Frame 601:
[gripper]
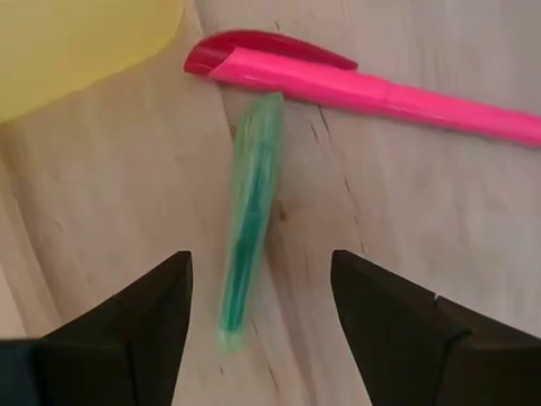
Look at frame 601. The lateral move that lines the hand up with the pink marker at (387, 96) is 0.039 m right.
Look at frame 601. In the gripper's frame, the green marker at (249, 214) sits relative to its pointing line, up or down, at 0.012 m up.
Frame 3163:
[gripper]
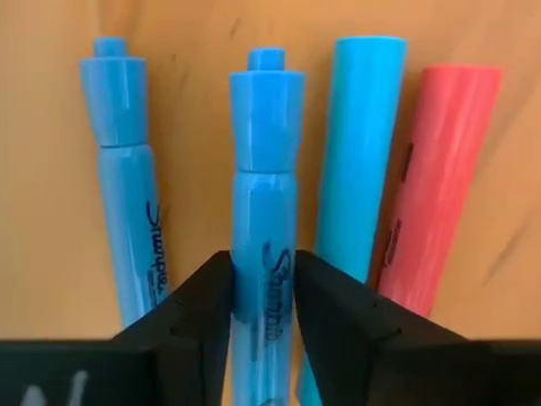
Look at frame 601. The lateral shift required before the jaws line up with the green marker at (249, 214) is 0.004 m left.
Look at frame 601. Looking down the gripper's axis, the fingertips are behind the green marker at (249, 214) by 0.015 m.
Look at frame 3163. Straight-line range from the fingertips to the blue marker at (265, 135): 0.043 m.
